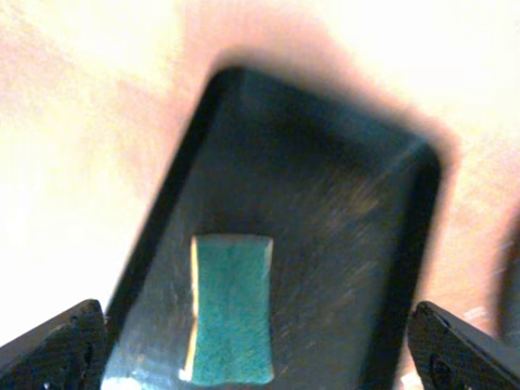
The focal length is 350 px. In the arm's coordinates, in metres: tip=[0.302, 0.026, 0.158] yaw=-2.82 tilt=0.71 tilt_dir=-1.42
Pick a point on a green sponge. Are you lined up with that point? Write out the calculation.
Green sponge: at (230, 309)
Spot straight below the gripper: (222, 295)
Gap right in the picture ≈ 0.006 m
Gap up in the picture ≈ -0.010 m
Picture right, in the arm's axes = (cos(yaw), sin(yaw)) = (cos(-2.82), sin(-2.82)) = (-0.949, -0.316)
Picture up, in the arm's axes = (-sin(yaw), cos(yaw)) = (0.316, -0.949)
Move = gap right · picture right + gap up · picture up = 0.006 · (-0.949, -0.316) + (-0.010) · (0.316, -0.949) = (-0.009, 0.008) m
Target = tip + move = (0.302, 0.026) + (-0.009, 0.008) = (0.293, 0.034) m
Distance to move = √((-0.009)² + 0.008²) = 0.012 m
Lined up (within 0.02 m)? 0.012 < 0.02, so yes
